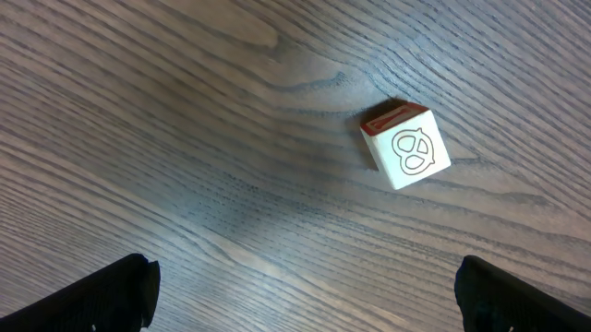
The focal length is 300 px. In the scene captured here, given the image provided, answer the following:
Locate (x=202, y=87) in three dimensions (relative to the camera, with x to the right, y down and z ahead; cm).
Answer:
(-5.1, -4.3, 16.2)

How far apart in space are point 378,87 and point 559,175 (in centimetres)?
12.3

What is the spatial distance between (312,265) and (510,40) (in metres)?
0.17

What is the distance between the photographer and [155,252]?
0.636ft

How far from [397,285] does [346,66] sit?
0.15 metres

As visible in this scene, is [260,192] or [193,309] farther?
[193,309]

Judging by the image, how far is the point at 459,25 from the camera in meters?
0.15

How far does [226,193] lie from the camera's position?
181 millimetres

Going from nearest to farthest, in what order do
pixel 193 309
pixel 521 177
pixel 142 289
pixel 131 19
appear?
pixel 142 289, pixel 131 19, pixel 521 177, pixel 193 309

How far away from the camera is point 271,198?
0.18 meters

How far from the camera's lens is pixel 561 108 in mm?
164

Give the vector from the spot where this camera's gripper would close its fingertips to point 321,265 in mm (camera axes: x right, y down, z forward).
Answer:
(17, 31, 101)

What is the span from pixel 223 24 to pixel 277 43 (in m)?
0.03

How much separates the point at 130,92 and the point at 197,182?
6.1 centimetres

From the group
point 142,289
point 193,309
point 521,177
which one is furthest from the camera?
point 193,309

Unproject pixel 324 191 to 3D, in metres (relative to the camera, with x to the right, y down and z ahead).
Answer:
(0.016, 0.015, 0.180)

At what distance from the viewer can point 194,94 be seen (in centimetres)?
16.3

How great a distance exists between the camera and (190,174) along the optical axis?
177 millimetres

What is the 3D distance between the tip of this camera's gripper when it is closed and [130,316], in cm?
5.0

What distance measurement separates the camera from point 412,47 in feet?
0.51

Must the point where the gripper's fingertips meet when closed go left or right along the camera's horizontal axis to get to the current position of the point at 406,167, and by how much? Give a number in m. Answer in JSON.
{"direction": "right", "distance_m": 0.053}

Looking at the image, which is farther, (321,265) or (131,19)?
(321,265)

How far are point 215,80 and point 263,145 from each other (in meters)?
0.04

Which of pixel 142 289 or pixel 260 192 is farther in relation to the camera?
pixel 260 192

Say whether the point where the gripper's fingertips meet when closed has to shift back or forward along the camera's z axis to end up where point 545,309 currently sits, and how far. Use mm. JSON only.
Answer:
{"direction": "back", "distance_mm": 33}

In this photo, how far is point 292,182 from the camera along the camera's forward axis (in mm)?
178

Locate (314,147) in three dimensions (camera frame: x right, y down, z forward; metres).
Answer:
(0.010, -0.011, 0.172)
